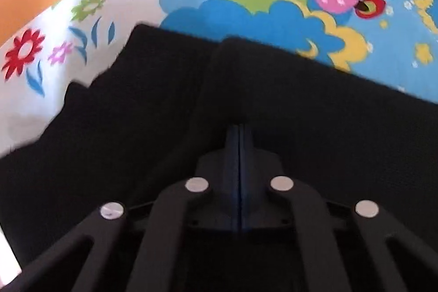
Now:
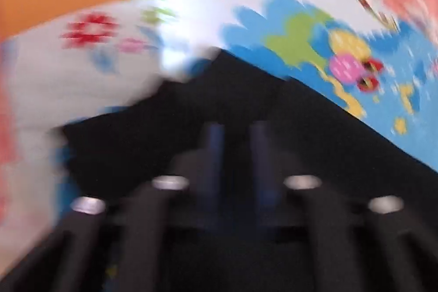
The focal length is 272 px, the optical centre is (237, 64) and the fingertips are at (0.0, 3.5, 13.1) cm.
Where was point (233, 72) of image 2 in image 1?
[150, 51]
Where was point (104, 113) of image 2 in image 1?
[23, 142]
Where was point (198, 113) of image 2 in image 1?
[113, 115]
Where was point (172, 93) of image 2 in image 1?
[85, 99]
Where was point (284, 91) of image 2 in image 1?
[217, 60]
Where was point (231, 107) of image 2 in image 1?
[152, 97]
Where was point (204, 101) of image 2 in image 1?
[117, 99]
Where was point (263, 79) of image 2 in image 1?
[191, 49]
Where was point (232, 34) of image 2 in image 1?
out of view
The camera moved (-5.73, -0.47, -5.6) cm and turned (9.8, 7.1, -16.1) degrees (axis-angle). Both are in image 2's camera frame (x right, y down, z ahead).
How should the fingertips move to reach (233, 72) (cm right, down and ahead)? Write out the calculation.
Match in image 1: (150, 51)
Lens distortion: small
Without the rotation = (150, 51) rotated by (-9.8, -7.1, 16.1) degrees = (112, 68)
Disparity in x = 112 - 233 = -121 px
Pixels from centre = 112 - 237 = -125 px
Depth = (focal length · move right - pixels from centre · move ahead) / disparity = (272 · (-5.73) - (-125) · (-5.6)) / (-121) = (-1558.56 - 700) / (-121) = -2258.56 / (-121) = 18.7 cm
Right of the camera = (x - centre x) · depth / focal length = (233 - 237) · 18.7 / 272 = -0.3 cm
Down from the camera = (y - centre y) · depth / focal length = (72 - 64) · 18.7 / 272 = 0.5 cm
From the fingertips = (right, down, depth) - fingertips = (-0.3, 0.5, 18.7) - (0.0, 3.5, 13.1) = (-0.3, -3.0, 5.6) cm
Between the fingers? no
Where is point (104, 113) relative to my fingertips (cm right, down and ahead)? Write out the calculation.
Match in image 1: (23, 142)
Lens distortion: too large to triangulate
Estimated depth ≈ 15.6 cm
Right of the camera ≈ -8.5 cm
Down from the camera ≈ 3.1 cm
From the fingertips = (right, down, depth) - fingertips = (-8.5, 3.1, 15.6) - (0.0, 3.5, 13.1) = (-8.5, -0.4, 2.5) cm
Between the fingers? no
